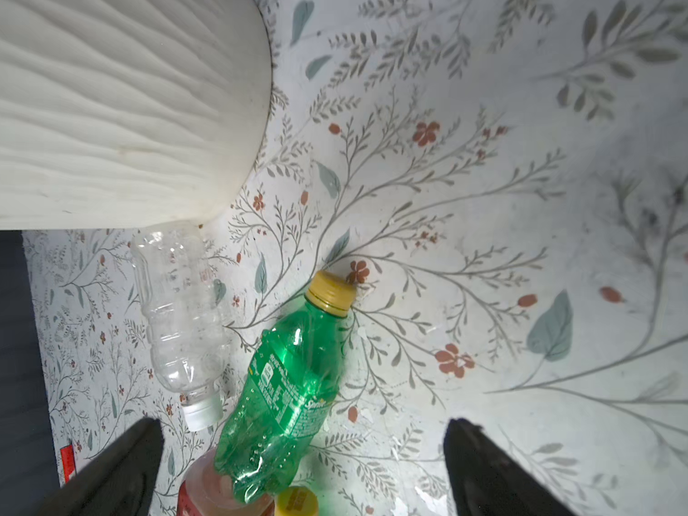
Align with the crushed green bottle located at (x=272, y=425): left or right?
left

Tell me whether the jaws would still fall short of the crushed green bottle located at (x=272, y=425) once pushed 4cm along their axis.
yep

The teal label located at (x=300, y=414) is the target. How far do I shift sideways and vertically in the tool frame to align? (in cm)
0.1cm left / 7.5cm down

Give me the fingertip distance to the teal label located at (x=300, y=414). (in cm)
roughly 10.0cm

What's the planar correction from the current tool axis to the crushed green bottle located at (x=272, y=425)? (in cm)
1.8cm left / 9.0cm down

